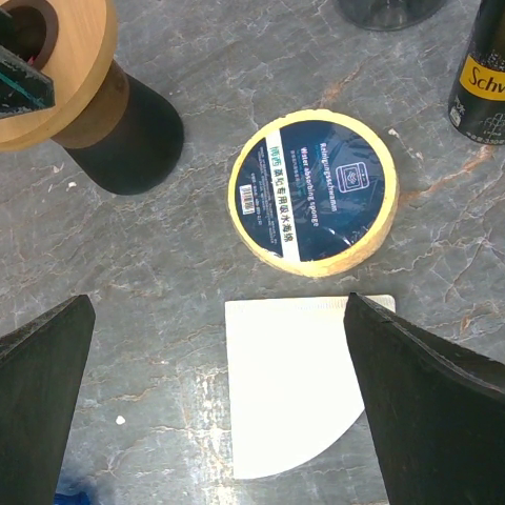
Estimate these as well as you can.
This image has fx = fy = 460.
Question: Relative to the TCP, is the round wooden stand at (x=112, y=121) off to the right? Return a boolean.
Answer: false

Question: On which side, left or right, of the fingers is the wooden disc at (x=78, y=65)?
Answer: left

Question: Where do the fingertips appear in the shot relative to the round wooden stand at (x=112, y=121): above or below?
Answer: below

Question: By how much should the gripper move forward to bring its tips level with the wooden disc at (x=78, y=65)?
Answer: 5.6 in

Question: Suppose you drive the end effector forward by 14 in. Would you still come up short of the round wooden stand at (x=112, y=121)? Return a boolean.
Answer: false

